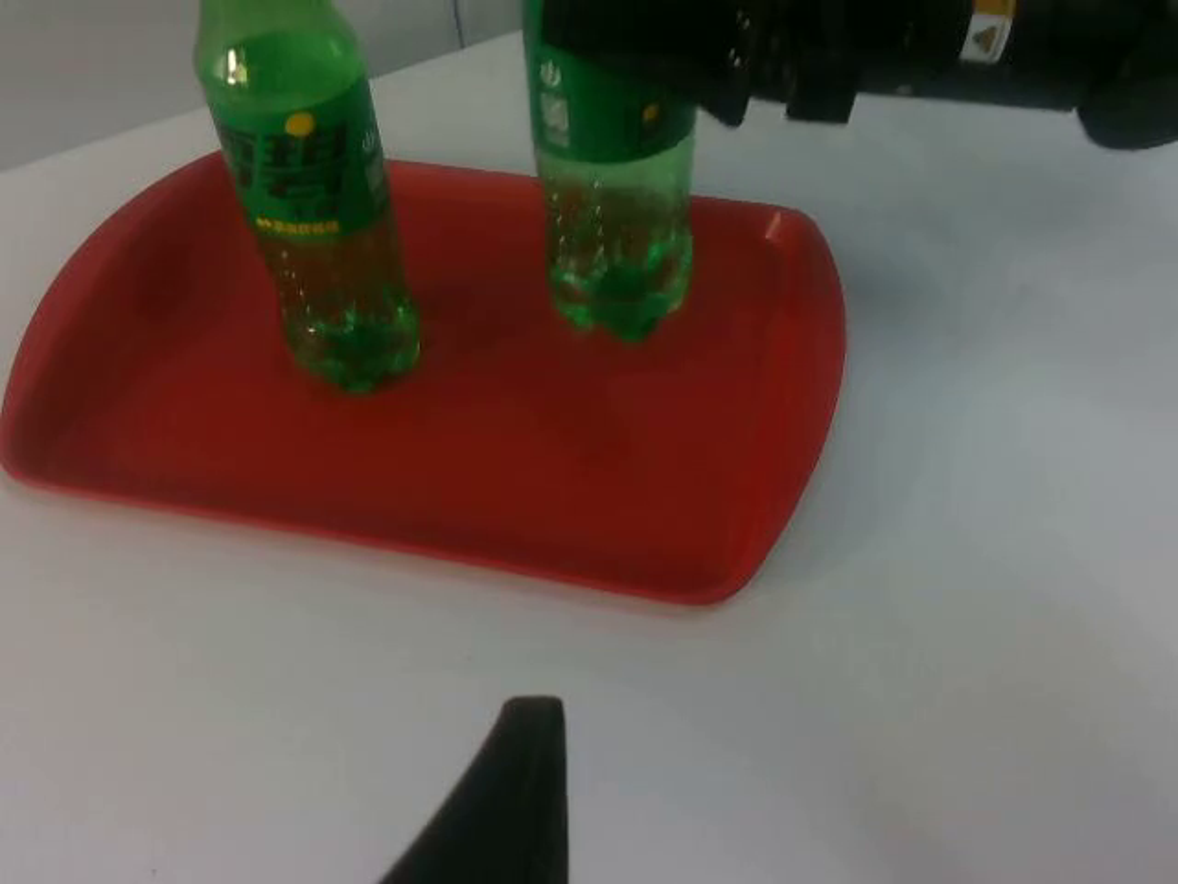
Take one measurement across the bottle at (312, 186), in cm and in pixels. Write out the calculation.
Physical size ≈ 6.0 cm
Edges: (244, 209), (384, 163)
Apparent size = sqrt((384 - 244)^2 + (209 - 163)^2) = 147 px
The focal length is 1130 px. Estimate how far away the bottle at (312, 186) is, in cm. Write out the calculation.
Depth = focal length * physical size / apparent size = 1130 * 6.0 / 147 = 46.1 cm
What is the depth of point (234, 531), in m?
0.494
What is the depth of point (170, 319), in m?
0.581
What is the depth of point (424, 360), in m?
0.556
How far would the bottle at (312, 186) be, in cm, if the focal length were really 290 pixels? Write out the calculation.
Depth = focal length * physical size / apparent size = 290 * 6.0 / 147 = 11.8 cm
